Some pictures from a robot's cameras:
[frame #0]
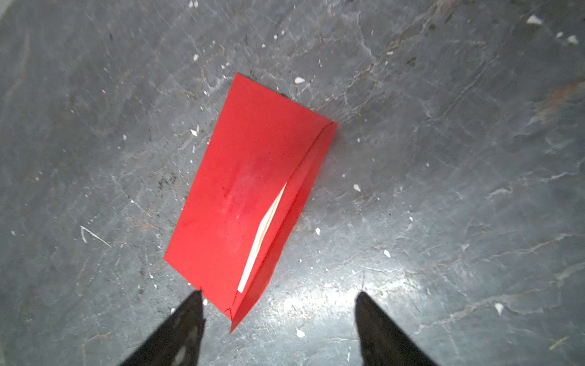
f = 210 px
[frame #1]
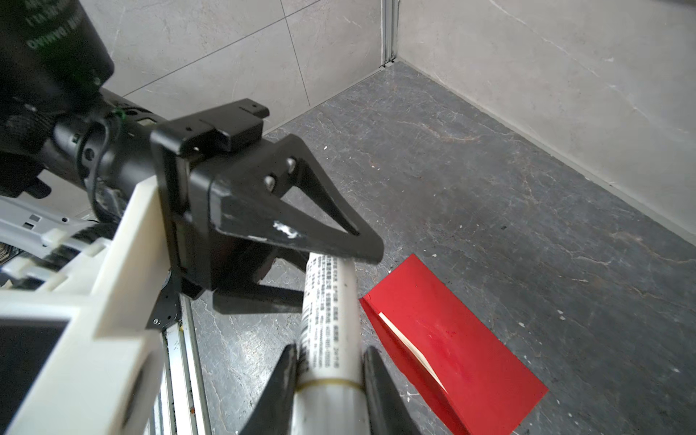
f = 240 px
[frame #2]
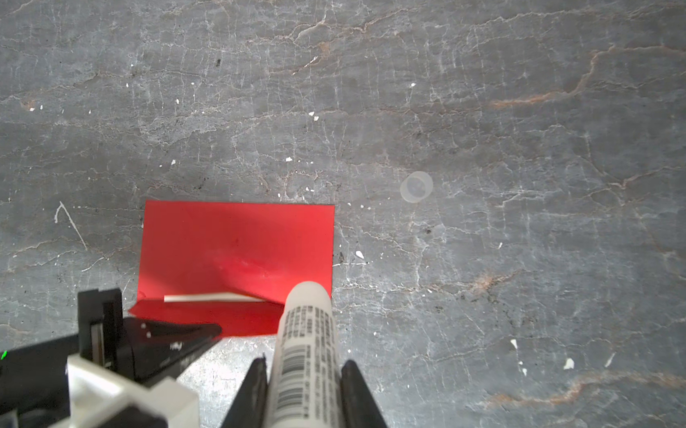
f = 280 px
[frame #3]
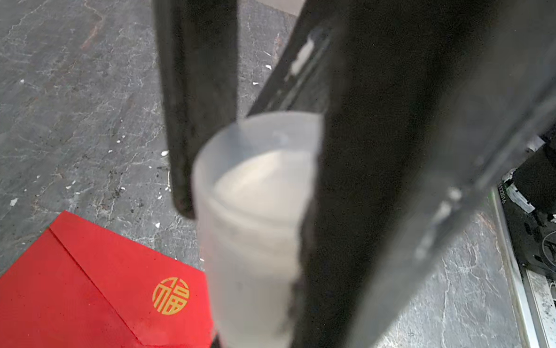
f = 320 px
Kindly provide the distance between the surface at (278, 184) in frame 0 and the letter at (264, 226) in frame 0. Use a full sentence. The segment joining the surface at (278, 184) in frame 0 and the letter at (264, 226) in frame 0 has a length of 1.7in.
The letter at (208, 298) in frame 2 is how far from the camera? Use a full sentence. The distance from the camera to the letter at (208, 298) in frame 2 is 11.1in.
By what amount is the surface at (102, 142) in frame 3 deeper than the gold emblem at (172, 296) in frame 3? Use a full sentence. Taking the gold emblem at (172, 296) in frame 3 as the reference, the surface at (102, 142) in frame 3 is farther away by 2.8in.
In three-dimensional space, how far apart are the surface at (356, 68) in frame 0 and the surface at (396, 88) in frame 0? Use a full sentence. A straight line from the surface at (356, 68) in frame 0 to the surface at (396, 88) in frame 0 would be 1.4in long.
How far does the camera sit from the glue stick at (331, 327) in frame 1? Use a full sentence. The camera sees the glue stick at (331, 327) in frame 1 at a depth of 3.6in.
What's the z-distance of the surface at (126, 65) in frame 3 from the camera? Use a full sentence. The camera sees the surface at (126, 65) in frame 3 at a depth of 15.4in.
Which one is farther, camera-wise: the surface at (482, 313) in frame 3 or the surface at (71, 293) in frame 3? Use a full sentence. Between the surface at (482, 313) in frame 3 and the surface at (71, 293) in frame 3, the more distant from the lens is the surface at (482, 313) in frame 3.
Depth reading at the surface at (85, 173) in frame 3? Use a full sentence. The camera sees the surface at (85, 173) in frame 3 at a depth of 11.5in.
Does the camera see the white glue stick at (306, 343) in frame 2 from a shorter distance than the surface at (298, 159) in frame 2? Yes.
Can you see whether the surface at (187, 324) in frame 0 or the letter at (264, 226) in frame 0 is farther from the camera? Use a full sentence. When the surface at (187, 324) in frame 0 and the letter at (264, 226) in frame 0 are compared by camera distance, the farther is the letter at (264, 226) in frame 0.
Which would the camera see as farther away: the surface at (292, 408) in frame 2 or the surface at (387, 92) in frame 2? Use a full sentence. Measured from the camera, the farther of the surface at (292, 408) in frame 2 and the surface at (387, 92) in frame 2 is the surface at (387, 92) in frame 2.
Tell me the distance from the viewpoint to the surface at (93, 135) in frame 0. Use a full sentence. The surface at (93, 135) in frame 0 has a depth from the camera of 11.3in.
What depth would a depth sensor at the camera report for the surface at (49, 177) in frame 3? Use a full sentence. The picture puts the surface at (49, 177) in frame 3 at a depth of 11.1in.
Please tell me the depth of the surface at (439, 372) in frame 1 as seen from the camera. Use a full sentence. The distance between the lens and the surface at (439, 372) in frame 1 is 12.7in.
